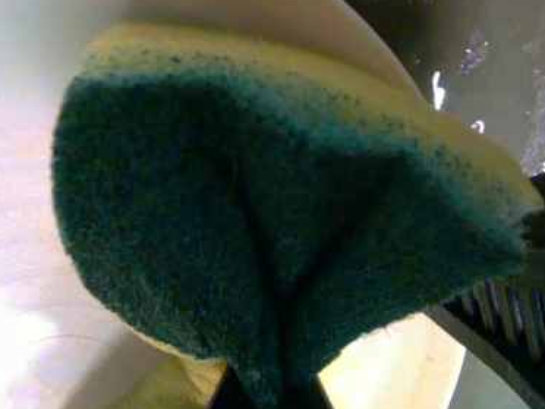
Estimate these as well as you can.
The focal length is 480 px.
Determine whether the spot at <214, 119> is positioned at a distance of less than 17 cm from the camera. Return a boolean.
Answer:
true
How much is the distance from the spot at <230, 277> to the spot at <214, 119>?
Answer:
~2.8 cm
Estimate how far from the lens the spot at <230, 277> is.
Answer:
~8.7 cm
